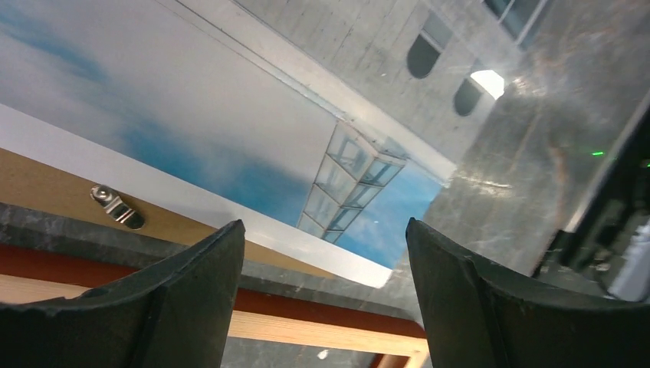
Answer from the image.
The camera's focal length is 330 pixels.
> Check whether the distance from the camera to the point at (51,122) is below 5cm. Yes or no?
No
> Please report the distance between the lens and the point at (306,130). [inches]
6.1in
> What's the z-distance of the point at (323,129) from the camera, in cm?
15.7cm
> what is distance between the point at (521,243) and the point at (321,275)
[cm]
16.3cm
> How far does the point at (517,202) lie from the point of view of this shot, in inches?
9.1in
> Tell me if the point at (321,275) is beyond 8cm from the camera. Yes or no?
Yes
